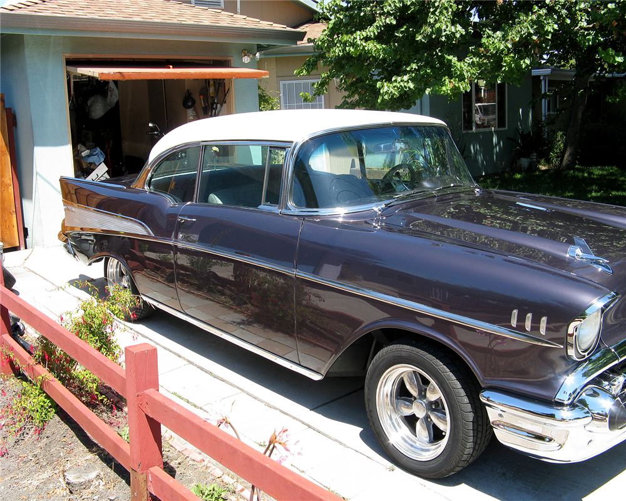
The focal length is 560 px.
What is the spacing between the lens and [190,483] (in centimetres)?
297

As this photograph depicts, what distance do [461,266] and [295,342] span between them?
48.2 inches

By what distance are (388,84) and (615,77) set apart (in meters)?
10.3

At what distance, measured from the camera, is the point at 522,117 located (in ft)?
52.5

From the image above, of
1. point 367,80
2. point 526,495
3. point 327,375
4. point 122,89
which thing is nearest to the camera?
point 526,495

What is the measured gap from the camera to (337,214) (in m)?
3.42

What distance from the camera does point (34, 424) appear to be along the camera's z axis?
11.8 ft

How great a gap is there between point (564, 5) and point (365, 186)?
614 centimetres

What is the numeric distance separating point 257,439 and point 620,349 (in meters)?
2.04

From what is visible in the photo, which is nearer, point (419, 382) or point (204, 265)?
point (419, 382)

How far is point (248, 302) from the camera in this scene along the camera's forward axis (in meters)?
3.73

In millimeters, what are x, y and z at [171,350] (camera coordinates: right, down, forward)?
(-1198, 843, 4734)

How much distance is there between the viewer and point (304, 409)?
3.72 meters

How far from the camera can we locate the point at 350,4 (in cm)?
871

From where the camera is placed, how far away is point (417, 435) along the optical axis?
9.95 feet

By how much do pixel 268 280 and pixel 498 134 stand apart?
43.0 feet

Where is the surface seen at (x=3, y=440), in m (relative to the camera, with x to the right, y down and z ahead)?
(-1.90, 1.17, 3.45)

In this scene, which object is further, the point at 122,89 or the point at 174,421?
the point at 122,89

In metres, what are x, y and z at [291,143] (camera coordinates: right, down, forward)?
(-0.14, -0.69, 3.60)

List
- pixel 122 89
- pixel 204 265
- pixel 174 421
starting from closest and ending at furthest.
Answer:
1. pixel 174 421
2. pixel 204 265
3. pixel 122 89

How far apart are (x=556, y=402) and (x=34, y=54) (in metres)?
8.15

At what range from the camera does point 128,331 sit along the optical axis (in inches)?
201
